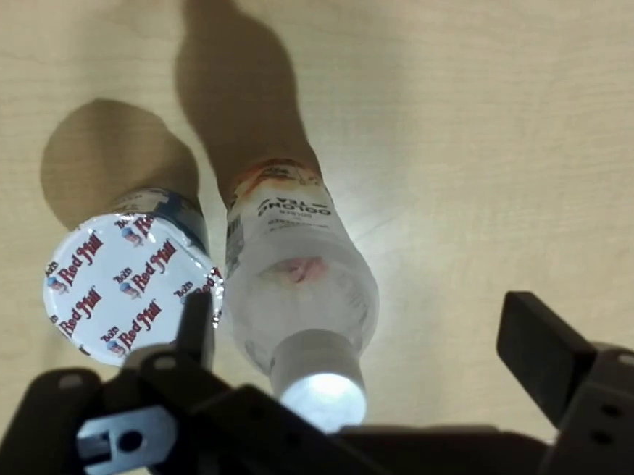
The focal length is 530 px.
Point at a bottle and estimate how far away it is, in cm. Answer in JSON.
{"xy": [301, 295], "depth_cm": 19.6}
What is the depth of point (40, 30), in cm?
31.0
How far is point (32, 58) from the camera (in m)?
0.32
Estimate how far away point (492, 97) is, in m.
0.34
